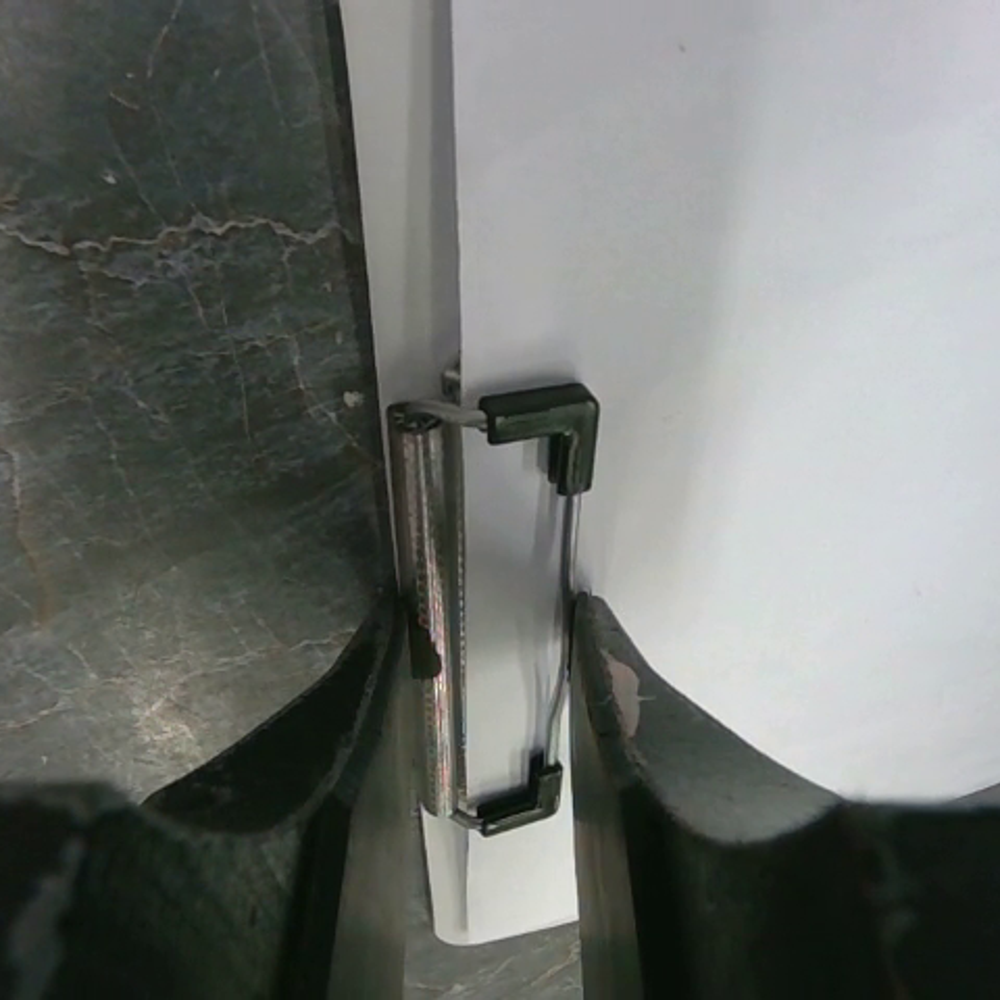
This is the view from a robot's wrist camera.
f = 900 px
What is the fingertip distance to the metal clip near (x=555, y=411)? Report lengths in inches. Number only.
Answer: 1.6
